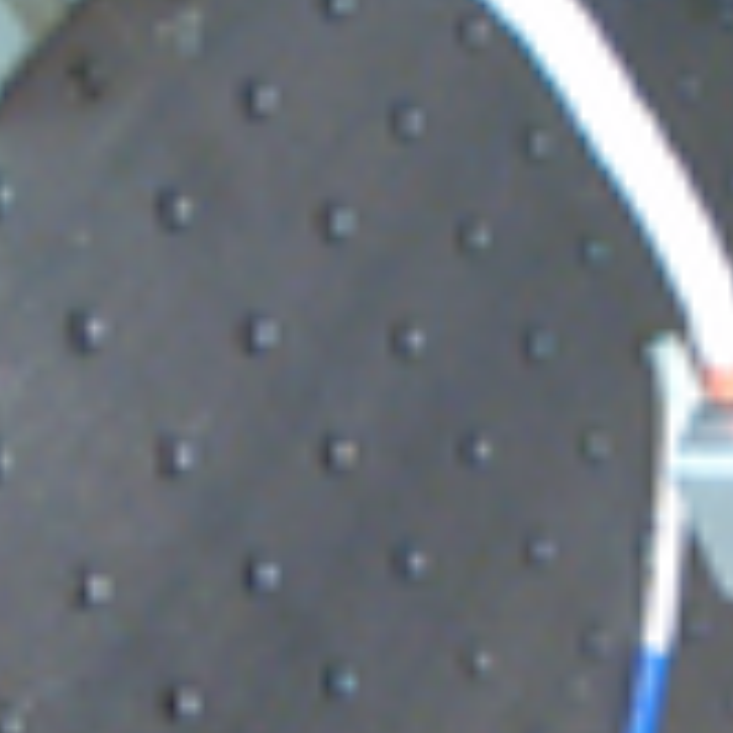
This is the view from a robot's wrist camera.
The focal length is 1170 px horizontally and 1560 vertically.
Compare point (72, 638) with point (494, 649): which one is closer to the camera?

point (72, 638)

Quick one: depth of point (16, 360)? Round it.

0.21 m

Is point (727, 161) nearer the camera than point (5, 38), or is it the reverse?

point (5, 38)

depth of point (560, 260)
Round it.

0.28 m

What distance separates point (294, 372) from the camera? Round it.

0.24 m

